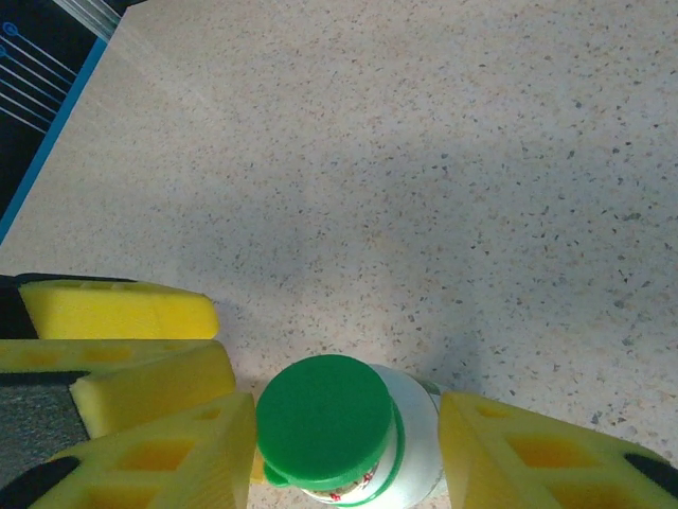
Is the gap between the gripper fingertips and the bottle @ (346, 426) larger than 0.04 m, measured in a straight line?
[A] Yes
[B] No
[B]
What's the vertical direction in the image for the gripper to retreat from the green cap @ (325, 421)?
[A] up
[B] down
[A]
